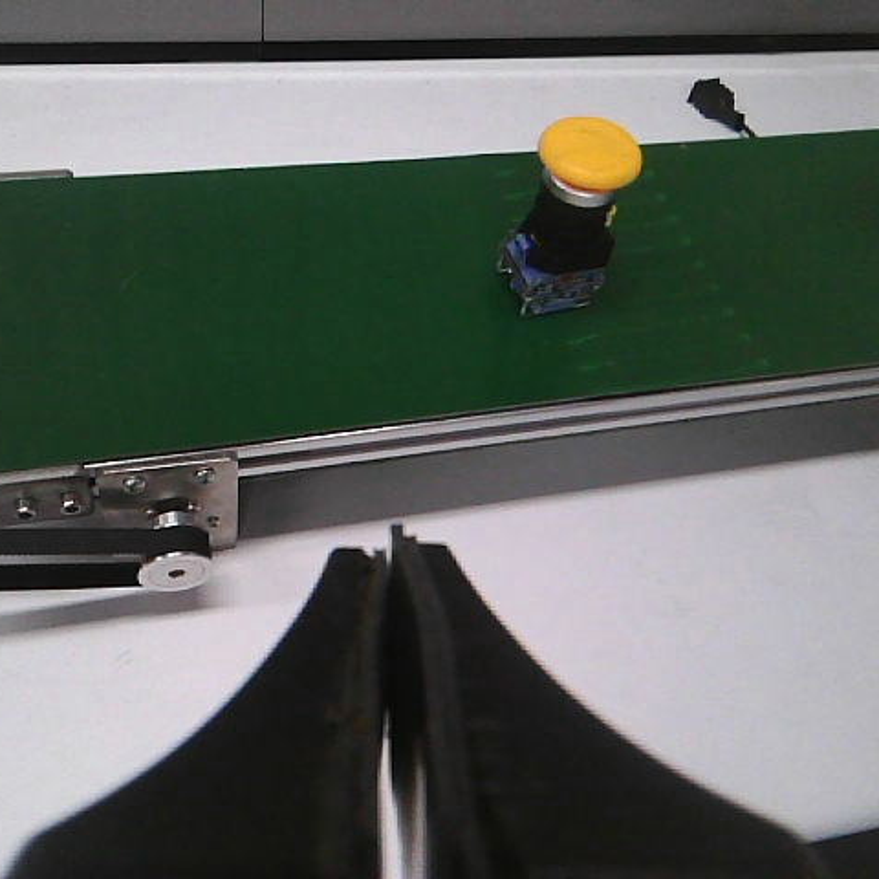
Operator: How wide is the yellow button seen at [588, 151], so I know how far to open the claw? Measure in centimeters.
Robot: 3.7
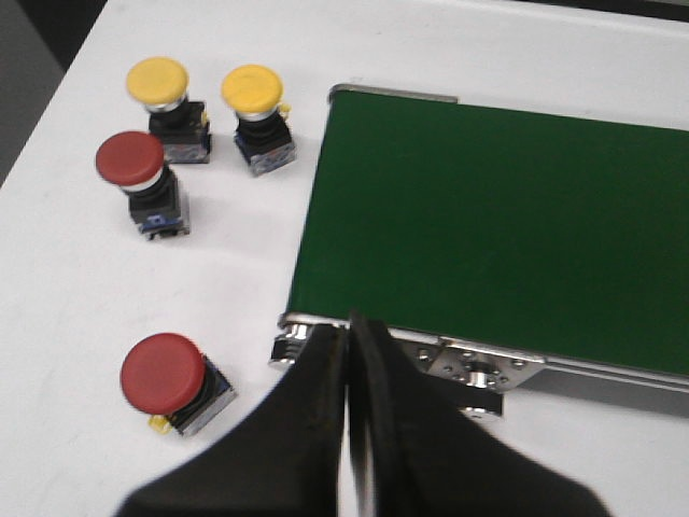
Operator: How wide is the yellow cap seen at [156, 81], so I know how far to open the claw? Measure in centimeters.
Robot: 3.6
